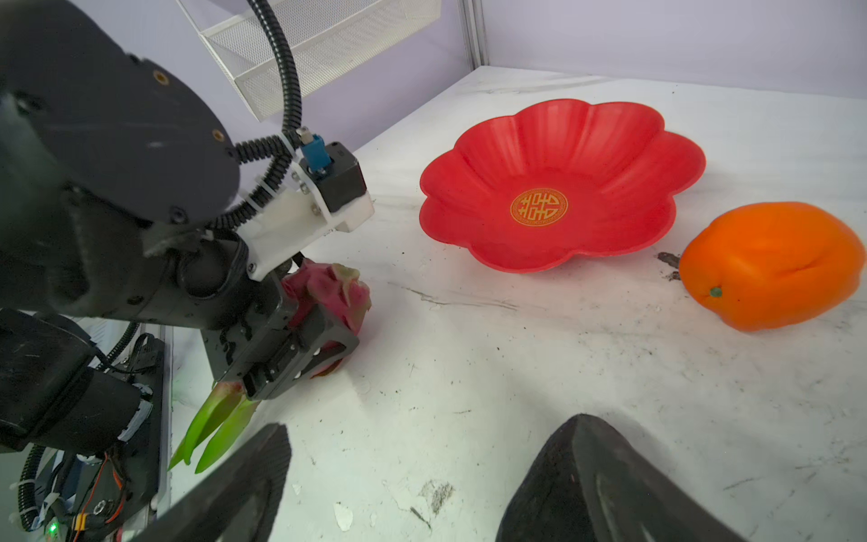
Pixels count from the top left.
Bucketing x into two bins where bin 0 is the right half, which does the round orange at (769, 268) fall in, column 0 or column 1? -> column 0
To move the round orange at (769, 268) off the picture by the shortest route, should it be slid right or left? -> right
